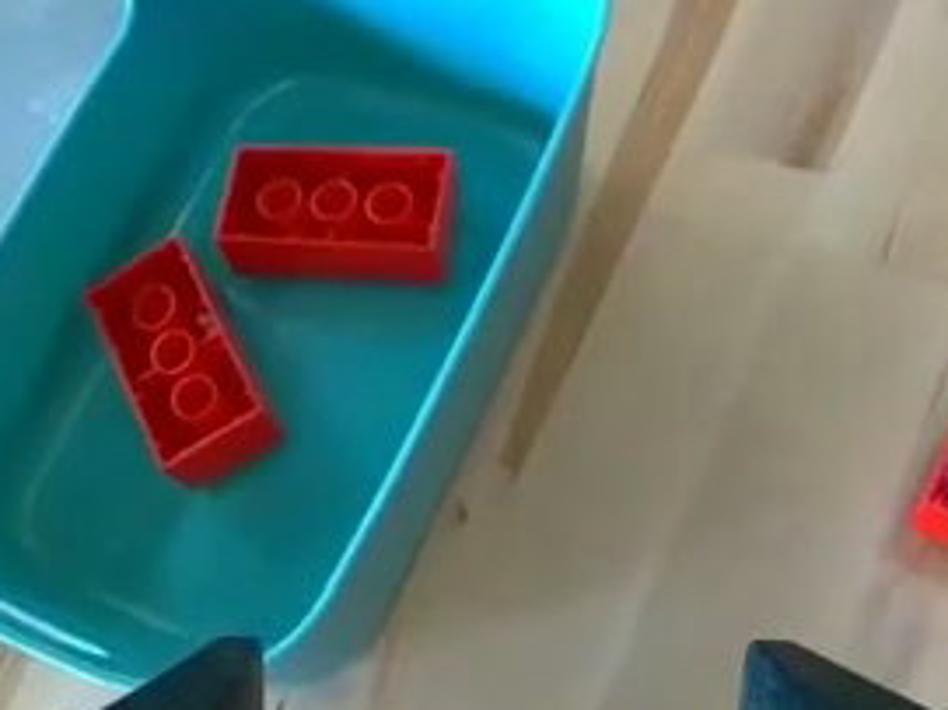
Operator: Measured from the small red block at 183,368, is the teal bin at 299,40 up or down in the camera frame?
Robot: up
Operator: Assess: is the small red block at 183,368 too wide for a finger spread of 0.017 m?
Robot: yes
Operator: Without touching the camera, which way should the teal bin at 299,40 be moved sideways so that it's centred horizontally in the frame?
Robot: right
Operator: camera fixed. does the small red block at 183,368 move left or right to get centred horizontally?
Robot: right
